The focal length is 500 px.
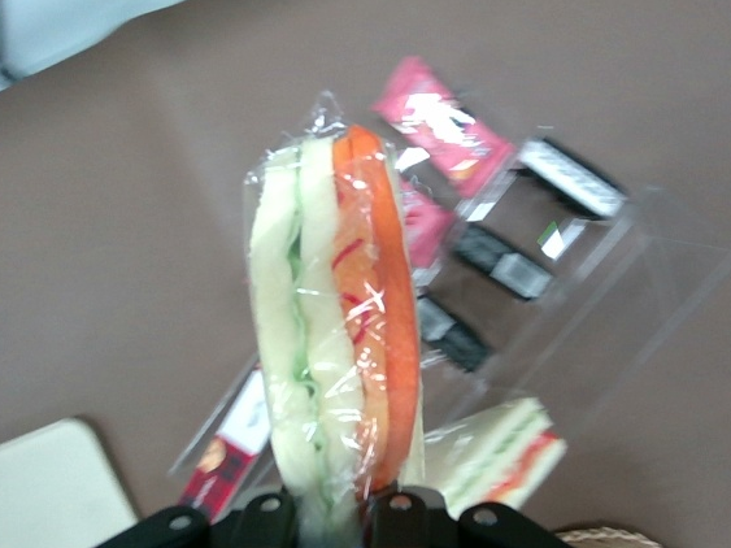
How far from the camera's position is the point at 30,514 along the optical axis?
63.2 cm

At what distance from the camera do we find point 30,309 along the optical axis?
59.7 centimetres

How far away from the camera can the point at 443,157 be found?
1.420 ft

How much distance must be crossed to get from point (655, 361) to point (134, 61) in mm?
619

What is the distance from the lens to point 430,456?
33.1 centimetres

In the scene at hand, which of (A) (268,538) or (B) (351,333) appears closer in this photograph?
(A) (268,538)

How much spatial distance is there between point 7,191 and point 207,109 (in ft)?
0.856

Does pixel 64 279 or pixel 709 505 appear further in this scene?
pixel 64 279

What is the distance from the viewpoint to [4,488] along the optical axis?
2.077 ft

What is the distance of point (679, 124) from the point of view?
1.495 ft

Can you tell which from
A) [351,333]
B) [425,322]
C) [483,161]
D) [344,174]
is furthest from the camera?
[483,161]

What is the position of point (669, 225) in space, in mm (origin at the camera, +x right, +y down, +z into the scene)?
(290, -47, 467)

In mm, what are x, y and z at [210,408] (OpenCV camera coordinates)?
(-177, 154, 573)

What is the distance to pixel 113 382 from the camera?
59.1cm

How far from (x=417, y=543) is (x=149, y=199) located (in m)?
0.541

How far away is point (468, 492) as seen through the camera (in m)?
0.301

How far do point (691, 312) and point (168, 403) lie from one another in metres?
0.569

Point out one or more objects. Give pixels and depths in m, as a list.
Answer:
- wrapped sandwich (334, 353): 0.139 m
